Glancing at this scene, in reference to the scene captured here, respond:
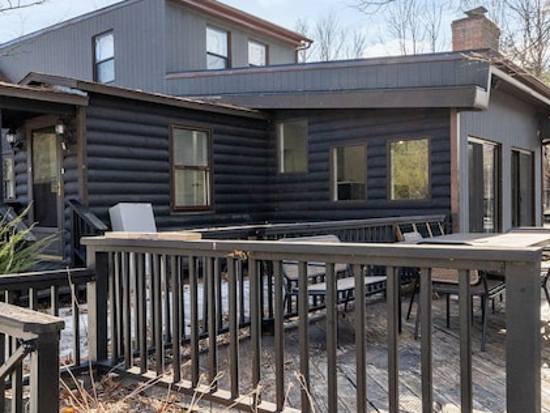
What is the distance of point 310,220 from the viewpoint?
9.42 m

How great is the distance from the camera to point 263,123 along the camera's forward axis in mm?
9909

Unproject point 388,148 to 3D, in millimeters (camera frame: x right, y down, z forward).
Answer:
(1730, -892, 8542)

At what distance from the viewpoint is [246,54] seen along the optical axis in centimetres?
1339

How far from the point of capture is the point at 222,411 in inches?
107

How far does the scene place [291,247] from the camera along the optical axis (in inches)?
96.2

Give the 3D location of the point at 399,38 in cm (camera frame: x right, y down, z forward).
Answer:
(519, -710, 2361)

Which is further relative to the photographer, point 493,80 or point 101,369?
point 493,80

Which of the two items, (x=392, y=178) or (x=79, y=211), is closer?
(x=79, y=211)

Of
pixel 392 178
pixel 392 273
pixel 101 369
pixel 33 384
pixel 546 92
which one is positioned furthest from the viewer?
pixel 546 92

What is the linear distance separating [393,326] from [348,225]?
3.56 meters

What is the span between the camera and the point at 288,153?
9.86 meters

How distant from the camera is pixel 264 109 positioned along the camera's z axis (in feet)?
30.7

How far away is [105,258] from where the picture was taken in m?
3.30

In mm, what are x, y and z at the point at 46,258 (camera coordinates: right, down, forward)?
(-2274, 513, 5163)

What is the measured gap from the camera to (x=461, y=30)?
10.5 meters

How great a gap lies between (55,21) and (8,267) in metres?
11.5

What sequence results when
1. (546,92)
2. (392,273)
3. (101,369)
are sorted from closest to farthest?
(392,273) → (101,369) → (546,92)

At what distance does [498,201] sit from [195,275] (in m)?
8.21

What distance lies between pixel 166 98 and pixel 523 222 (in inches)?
314

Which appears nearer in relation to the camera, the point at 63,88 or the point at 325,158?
the point at 63,88

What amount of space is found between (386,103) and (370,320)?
4.03m

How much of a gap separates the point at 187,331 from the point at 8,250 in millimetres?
2132
